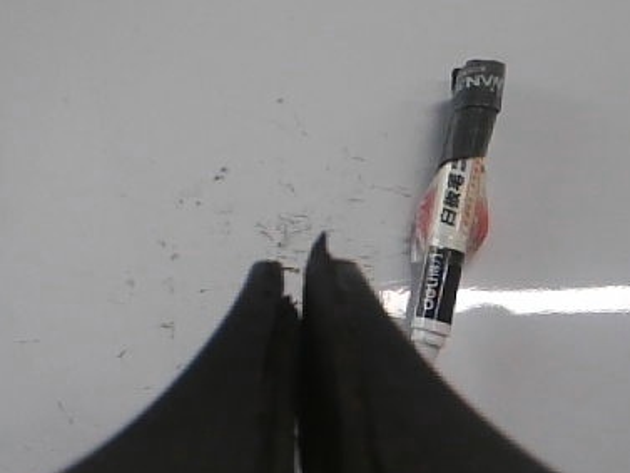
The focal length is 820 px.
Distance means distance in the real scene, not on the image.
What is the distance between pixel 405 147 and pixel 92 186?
0.446 ft

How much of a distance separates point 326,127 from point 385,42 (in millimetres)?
48

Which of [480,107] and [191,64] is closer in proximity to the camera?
[480,107]

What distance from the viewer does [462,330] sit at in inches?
13.41

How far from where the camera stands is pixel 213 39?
1.187 feet

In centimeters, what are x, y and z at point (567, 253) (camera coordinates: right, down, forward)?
(10.4, 0.7, 34.4)

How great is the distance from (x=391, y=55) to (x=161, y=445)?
0.304 m

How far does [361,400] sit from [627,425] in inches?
11.10

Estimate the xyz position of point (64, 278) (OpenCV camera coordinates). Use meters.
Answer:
(-0.105, 0.017, 0.347)

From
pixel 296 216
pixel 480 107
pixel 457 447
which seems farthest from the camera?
pixel 296 216

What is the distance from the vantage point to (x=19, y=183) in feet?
1.162

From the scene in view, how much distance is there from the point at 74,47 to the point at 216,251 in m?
0.115

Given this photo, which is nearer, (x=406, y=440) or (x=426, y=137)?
(x=406, y=440)

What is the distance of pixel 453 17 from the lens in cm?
36.1

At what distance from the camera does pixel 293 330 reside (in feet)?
0.384

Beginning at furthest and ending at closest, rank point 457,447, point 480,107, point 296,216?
point 296,216 → point 480,107 → point 457,447

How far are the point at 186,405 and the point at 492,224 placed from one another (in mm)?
279

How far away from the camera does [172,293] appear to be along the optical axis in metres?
0.345

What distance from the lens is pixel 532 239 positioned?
34.5cm

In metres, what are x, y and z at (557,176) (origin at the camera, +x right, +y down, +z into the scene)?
(0.103, -0.026, 0.349)

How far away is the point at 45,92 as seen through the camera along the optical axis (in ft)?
1.182

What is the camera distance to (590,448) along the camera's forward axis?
13.11 inches

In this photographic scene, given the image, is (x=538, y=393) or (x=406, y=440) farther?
(x=538, y=393)
